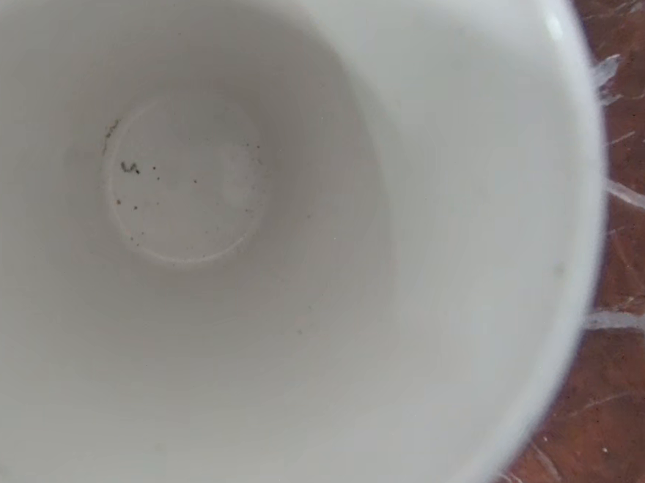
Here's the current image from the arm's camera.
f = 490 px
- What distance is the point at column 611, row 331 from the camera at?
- 21.6 cm.
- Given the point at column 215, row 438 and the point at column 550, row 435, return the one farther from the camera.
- The point at column 550, row 435.
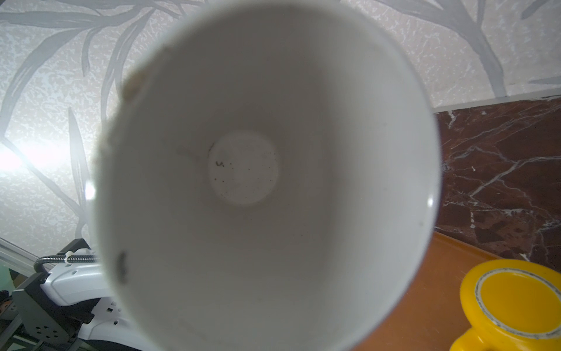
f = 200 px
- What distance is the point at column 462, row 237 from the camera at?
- 30.7 cm.
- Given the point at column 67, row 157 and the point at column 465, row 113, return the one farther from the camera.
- The point at column 67, row 157.
